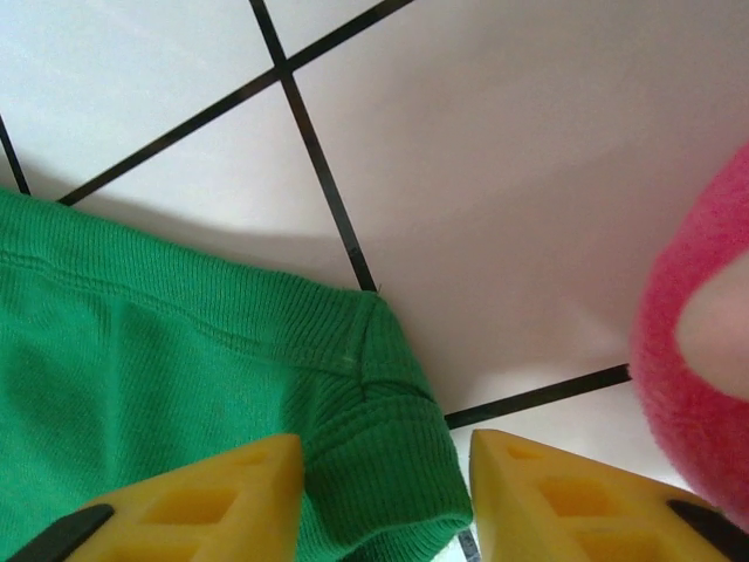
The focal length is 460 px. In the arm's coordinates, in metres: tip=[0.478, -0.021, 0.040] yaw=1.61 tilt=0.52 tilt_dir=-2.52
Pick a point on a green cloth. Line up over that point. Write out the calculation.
Green cloth: at (155, 356)
Spot straight below the gripper: (384, 456)
Gap right in the image ≈ -0.076 m
Gap up in the image ≈ 0.014 m
Image right, in the arm's axes = (cos(yaw), sin(yaw)) = (cos(1.61), sin(1.61)) = (-0.039, 0.999)
Image up, in the arm's axes = (-sin(yaw), cos(yaw)) = (-0.999, -0.039)
Move = gap right × image right + gap up × image up = -0.076 × (-0.039, 0.999) + 0.014 × (-0.999, -0.039) = (-0.011, -0.076) m
Goal = tip + move = (0.478, -0.021) + (-0.011, -0.076) = (0.467, -0.097) m
Distance to move = √((-0.011)² + (-0.076)²) = 0.077 m
Lined up before the move (within 0.02 m)? 0.077 ≥ 0.02, so no
